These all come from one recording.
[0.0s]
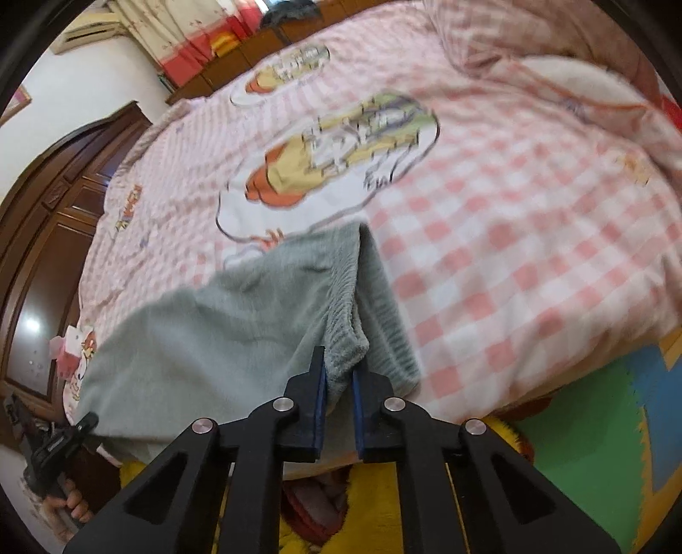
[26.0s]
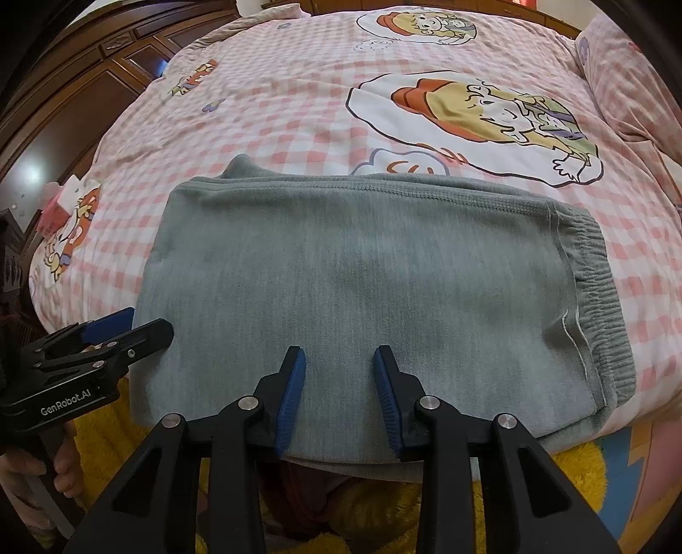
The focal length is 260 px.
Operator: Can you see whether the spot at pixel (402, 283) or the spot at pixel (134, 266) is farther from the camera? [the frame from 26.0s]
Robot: the spot at pixel (134, 266)
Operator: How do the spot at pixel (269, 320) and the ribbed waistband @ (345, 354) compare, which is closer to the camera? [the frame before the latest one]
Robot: the ribbed waistband @ (345, 354)
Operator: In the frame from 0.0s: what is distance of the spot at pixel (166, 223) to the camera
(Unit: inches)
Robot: about 18.1 inches
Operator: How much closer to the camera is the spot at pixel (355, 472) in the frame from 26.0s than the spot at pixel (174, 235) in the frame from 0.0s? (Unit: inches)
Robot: 11.9 inches
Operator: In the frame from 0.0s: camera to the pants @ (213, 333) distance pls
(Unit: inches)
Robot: about 7.5 inches
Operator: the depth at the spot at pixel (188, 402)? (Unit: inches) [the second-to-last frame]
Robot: about 6.5 inches
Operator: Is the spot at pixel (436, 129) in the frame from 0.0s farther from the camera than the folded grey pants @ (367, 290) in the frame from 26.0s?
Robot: yes
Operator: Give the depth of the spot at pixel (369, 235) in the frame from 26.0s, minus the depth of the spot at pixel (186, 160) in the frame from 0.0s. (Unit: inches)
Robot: -19.0 inches
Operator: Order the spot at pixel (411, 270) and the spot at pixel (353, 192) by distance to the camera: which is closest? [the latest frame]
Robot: the spot at pixel (411, 270)
